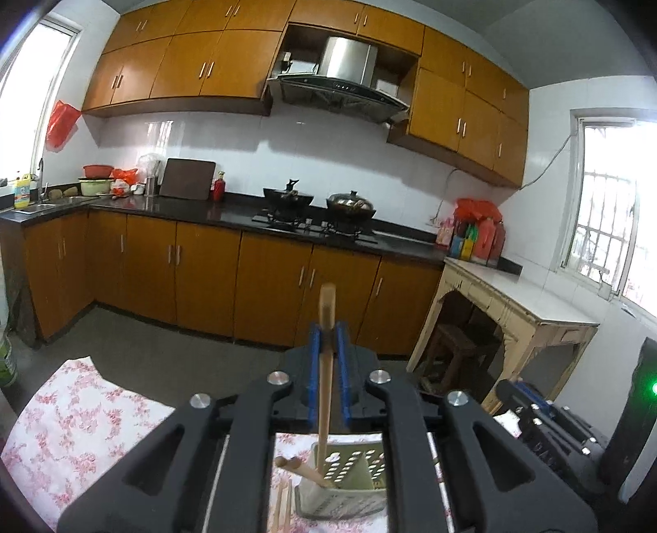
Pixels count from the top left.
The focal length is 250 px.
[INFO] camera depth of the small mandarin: not in this picture
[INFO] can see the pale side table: yes
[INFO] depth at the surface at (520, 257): 151 cm
